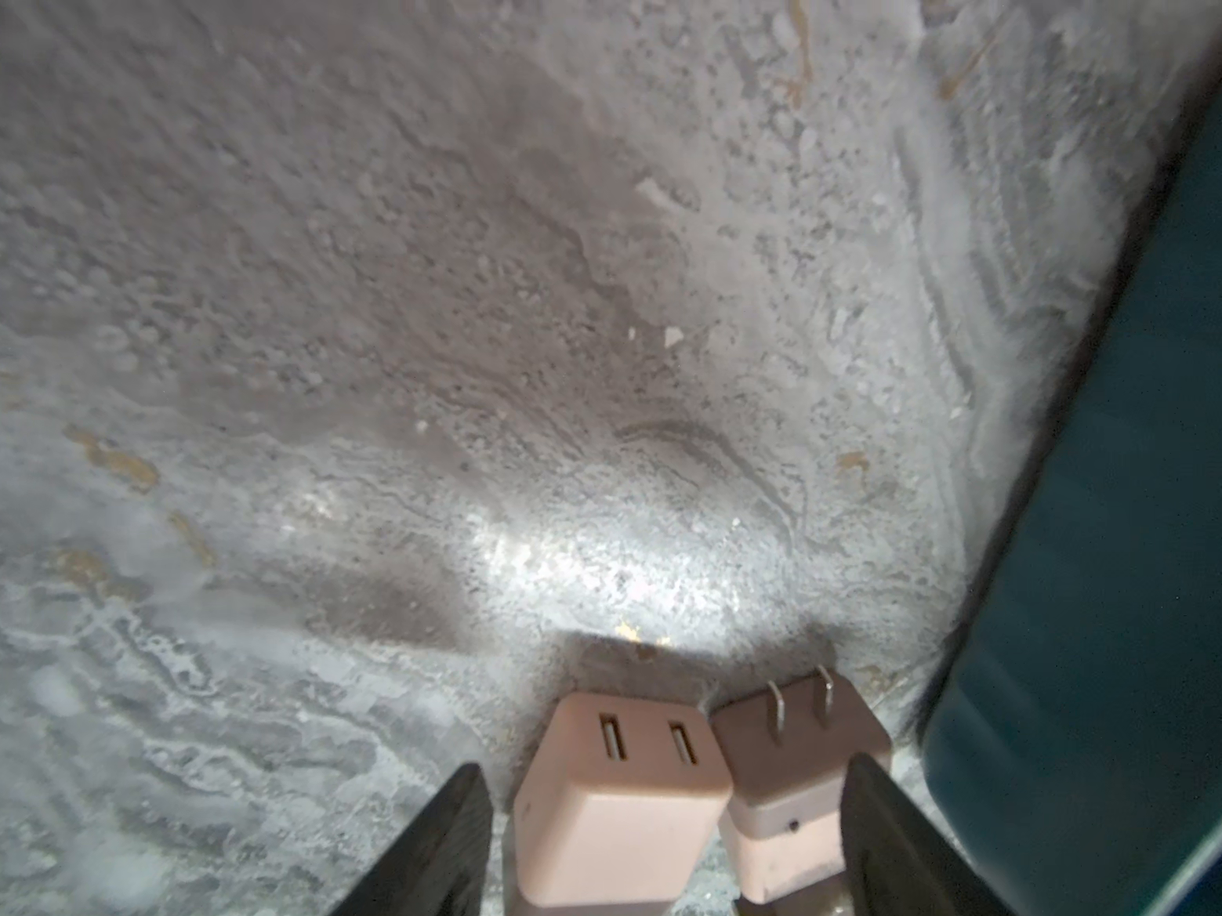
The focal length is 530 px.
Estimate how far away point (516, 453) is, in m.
0.096
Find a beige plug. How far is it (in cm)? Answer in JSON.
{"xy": [624, 794], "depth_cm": 10.5}
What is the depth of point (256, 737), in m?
0.105
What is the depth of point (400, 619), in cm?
10.3
